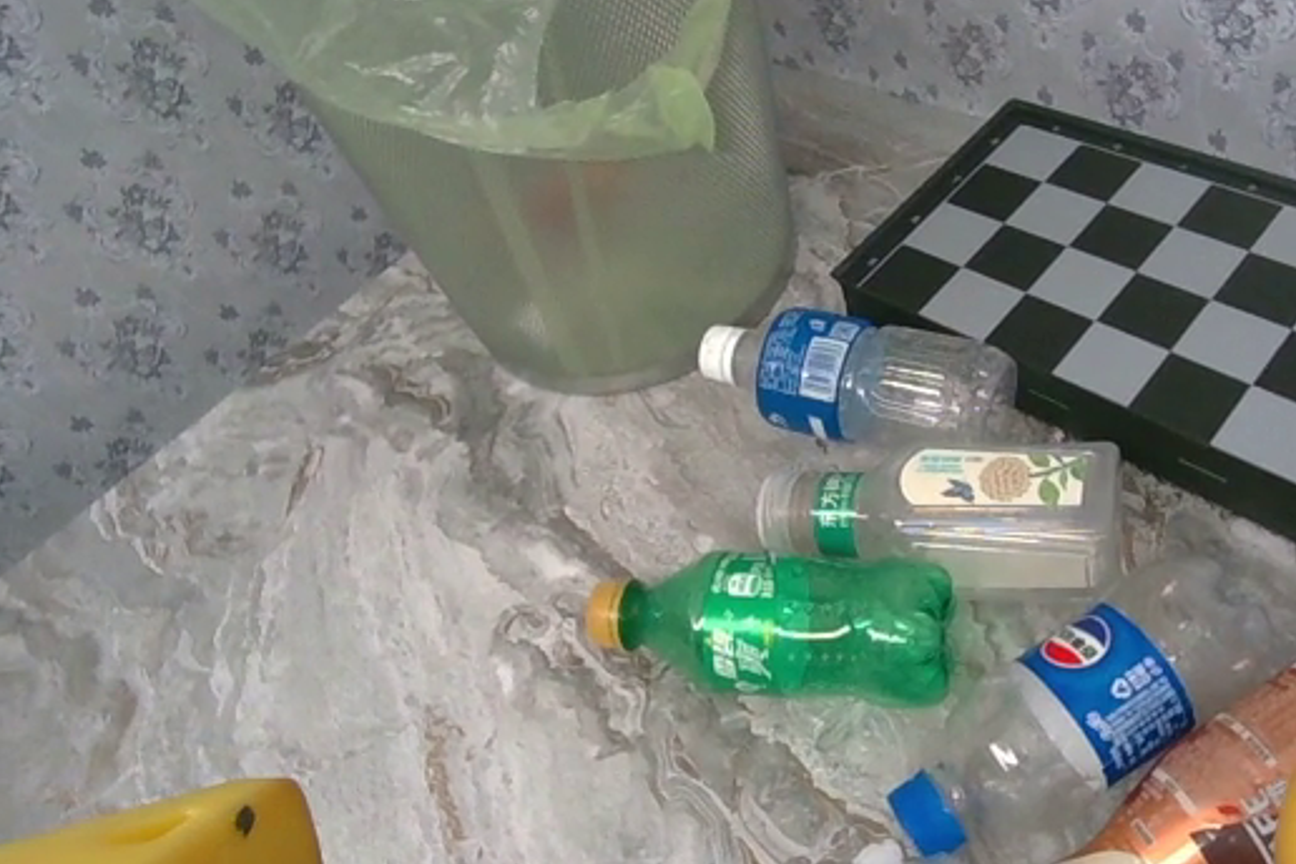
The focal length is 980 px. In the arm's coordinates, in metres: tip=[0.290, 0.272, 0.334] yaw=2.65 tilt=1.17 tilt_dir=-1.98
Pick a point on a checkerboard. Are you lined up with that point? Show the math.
Checkerboard: at (1287, 347)
Going straight down, the gripper lands: below the image
Offset right in the image: about 0.186 m
Offset up in the image: about 0.295 m
Image right, in the arm's axes = (cos(yaw), sin(yaw)) = (cos(2.65), sin(2.65)) = (-0.882, 0.472)
Image up, in the arm's axes = (-sin(yaw), cos(yaw)) = (-0.472, -0.882)
Move = offset right * image right + offset up * image up = 0.186 * (-0.882, 0.472) + 0.295 * (-0.472, -0.882) = (-0.303, -0.172) m
Goal = tip + move = (0.290, 0.272) + (-0.303, -0.172) = (-0.013, 0.100) m
Length of the move = sqrt((-0.303)^2 + (-0.172)^2) = 0.348 m
Lined up (within 0.02 m)? 0.348 >= 0.02, so no
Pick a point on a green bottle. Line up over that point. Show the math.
Green bottle: at (797, 619)
Going straight down, the gripper lands: below the image
Offset right in the image: about -0.046 m
Offset up in the image: about 0.175 m
Image right, in the arm's axes = (cos(yaw), sin(yaw)) = (cos(2.65), sin(2.65)) = (-0.882, 0.472)
Image up, in the arm's axes = (-sin(yaw), cos(yaw)) = (-0.472, -0.882)
Move = offset right * image right + offset up * image up = -0.046 * (-0.882, 0.472) + 0.175 * (-0.472, -0.882) = (-0.042, -0.176) m
Goal = tip + move = (0.290, 0.272) + (-0.042, -0.176) = (0.248, 0.096) m
Length of the move = sqrt((-0.042)^2 + (-0.176)^2) = 0.181 m
Lined up already (within 0.02 m)? 0.181 >= 0.02, so no
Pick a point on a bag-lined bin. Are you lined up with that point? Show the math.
Bag-lined bin: at (518, 197)
Going straight down, the gripper lands: below the image
Offset right in the image: about -0.152 m
Offset up in the image: about 0.350 m
Image right, in the arm's axes = (cos(yaw), sin(yaw)) = (cos(2.65), sin(2.65)) = (-0.882, 0.472)
Image up, in the arm's axes = (-sin(yaw), cos(yaw)) = (-0.472, -0.882)
Move = offset right * image right + offset up * image up = -0.152 * (-0.882, 0.472) + 0.350 * (-0.472, -0.882) = (-0.031, -0.380) m
Goal = tip + move = (0.290, 0.272) + (-0.031, -0.380) = (0.259, -0.108) m
Length of the move = sqrt((-0.031)^2 + (-0.380)^2) = 0.381 m
Lined up (within 0.02 m)? 0.381 >= 0.02, so no
